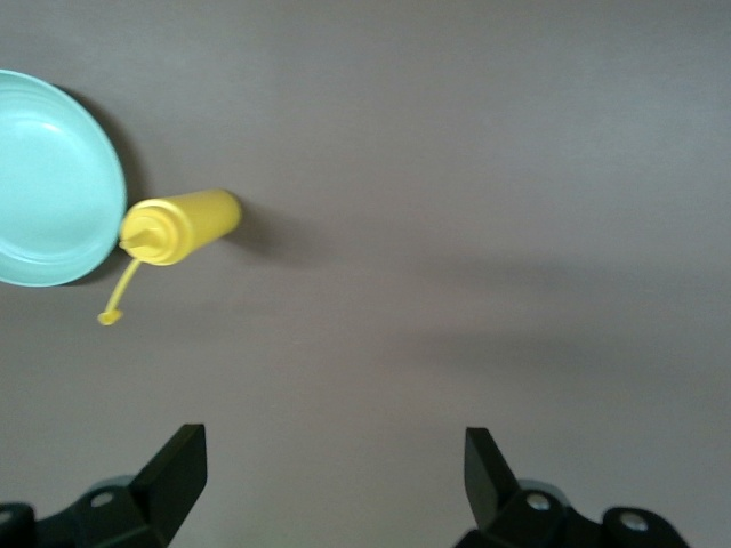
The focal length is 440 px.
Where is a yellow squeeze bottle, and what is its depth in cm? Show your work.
Position in the image: (184, 224)
Endpoints: (129, 210), (171, 264)
Size in pixels = √((171 − 129)² + (264 − 210)²) = 68 px
Actual size ≈ 4.5 cm
Depth = focal length × actual size / size in pixels = 440 × 4.5 / 68 = 29.1 cm
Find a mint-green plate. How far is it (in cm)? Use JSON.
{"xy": [46, 184], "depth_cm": 42.9}
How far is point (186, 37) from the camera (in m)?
0.400
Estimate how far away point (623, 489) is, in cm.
53.2
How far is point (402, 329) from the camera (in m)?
0.476
